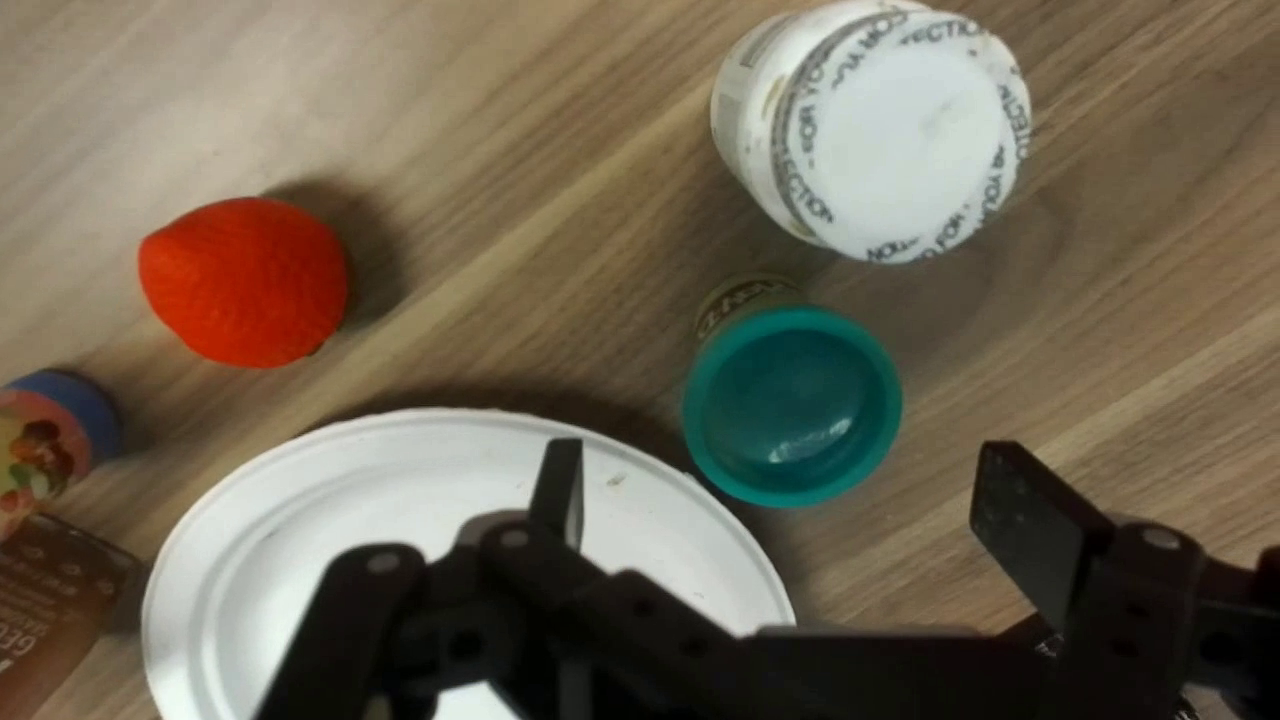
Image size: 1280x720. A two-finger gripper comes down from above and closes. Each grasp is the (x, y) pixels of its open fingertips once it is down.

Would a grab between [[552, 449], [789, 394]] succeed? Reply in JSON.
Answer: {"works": false, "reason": "finger_hits_object"}

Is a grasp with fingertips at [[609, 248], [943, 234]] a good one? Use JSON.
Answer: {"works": false, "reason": "slips"}

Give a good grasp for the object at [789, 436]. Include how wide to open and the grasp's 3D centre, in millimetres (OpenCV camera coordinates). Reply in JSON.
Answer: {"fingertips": [[645, 417], [898, 305]], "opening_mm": 73, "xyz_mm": [33, 0, 196]}

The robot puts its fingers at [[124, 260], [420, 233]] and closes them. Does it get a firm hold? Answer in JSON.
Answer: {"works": true}

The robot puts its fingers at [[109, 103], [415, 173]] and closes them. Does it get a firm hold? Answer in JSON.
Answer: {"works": false, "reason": "misses"}

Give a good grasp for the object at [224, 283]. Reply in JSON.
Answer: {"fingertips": [[188, 163], [359, 367]]}

